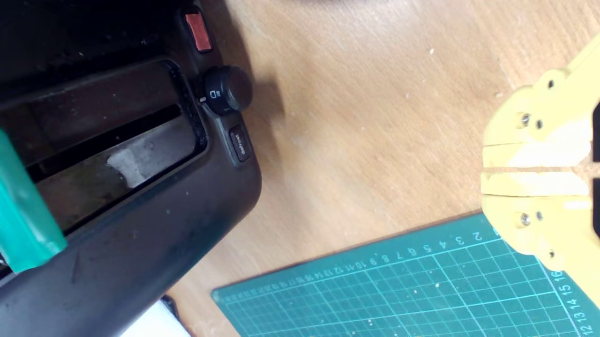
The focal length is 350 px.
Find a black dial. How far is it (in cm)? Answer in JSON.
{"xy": [228, 84], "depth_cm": 25.7}
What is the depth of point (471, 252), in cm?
29.6
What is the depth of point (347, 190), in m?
0.33
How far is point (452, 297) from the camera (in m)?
0.32
